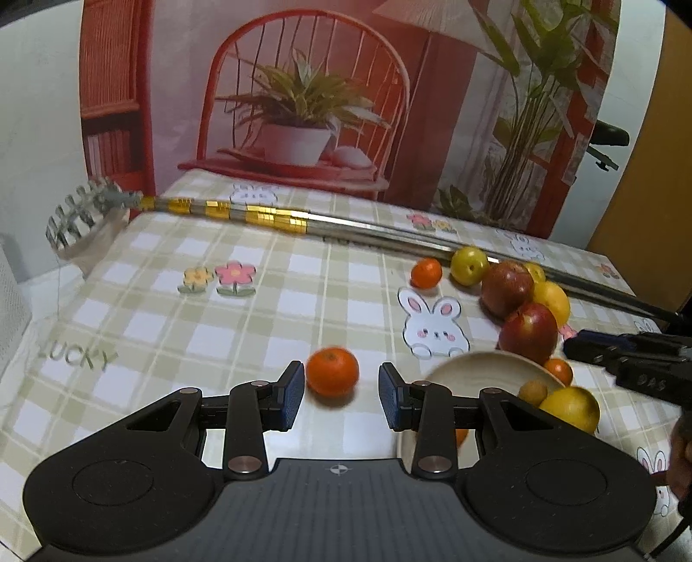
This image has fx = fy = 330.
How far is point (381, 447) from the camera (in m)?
0.21
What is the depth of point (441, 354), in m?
0.29
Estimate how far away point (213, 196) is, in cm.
44.2
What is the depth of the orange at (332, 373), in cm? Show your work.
Real size ≈ 3.7 cm
Edges: (332, 347), (332, 397)
Size in pixels = 397 - 347 = 50 px
Distance from the camera = focal length * real size / size in pixels = 330 * 3.7 / 50 = 24.4 cm
